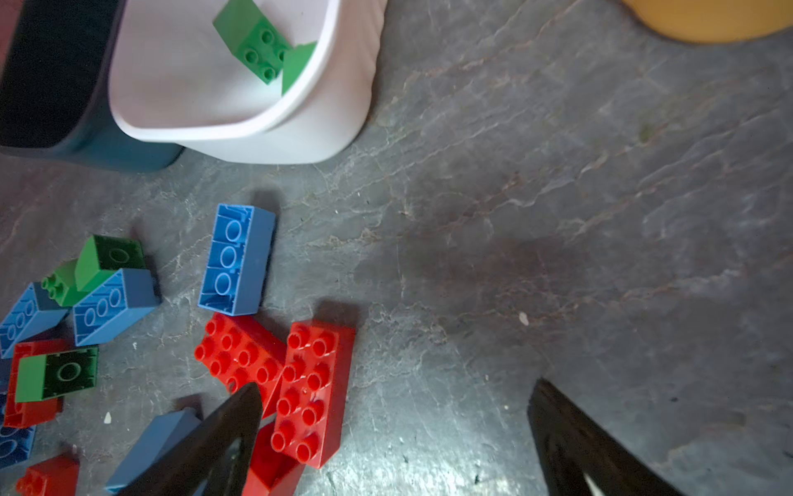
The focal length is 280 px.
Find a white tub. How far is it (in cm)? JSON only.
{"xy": [188, 97], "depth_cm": 20.6}
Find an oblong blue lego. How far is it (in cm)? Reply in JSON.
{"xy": [235, 274], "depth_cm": 18.0}
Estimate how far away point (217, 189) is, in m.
0.222
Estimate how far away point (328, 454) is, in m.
0.149
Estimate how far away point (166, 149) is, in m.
0.227
